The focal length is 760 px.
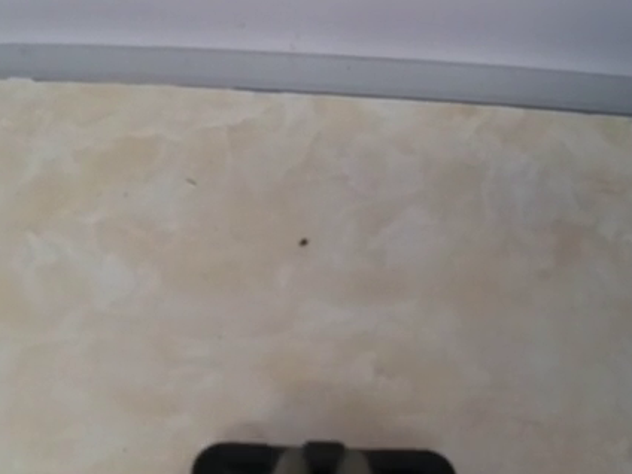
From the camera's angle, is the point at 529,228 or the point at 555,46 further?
the point at 555,46

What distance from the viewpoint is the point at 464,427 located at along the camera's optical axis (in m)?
0.210

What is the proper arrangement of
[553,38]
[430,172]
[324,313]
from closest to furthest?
[324,313] < [430,172] < [553,38]

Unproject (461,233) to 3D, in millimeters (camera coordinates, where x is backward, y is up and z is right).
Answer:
(-241, 1, 46)

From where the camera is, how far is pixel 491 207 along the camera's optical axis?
246mm

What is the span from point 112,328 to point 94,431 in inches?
1.27

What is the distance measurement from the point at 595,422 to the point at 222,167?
0.469 feet

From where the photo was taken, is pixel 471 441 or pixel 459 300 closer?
pixel 471 441

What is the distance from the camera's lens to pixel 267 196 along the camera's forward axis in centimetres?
24.9

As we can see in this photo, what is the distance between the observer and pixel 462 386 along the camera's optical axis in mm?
216

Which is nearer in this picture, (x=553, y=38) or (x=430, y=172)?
(x=430, y=172)

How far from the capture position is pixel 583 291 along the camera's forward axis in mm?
230

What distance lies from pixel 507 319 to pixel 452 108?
8.2cm

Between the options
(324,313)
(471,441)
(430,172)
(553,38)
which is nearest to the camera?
(471,441)

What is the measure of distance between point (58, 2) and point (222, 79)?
73 millimetres

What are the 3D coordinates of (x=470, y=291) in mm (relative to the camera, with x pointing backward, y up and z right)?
(-231, -17, 47)

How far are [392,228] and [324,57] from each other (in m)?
0.086

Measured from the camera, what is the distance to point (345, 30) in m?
0.284

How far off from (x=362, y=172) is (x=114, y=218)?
84 millimetres

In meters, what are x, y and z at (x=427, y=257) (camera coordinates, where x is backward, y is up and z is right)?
(-0.237, -0.006, 0.035)

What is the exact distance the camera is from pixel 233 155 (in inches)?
10.14

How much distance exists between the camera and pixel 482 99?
0.279 metres

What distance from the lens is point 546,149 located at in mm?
258
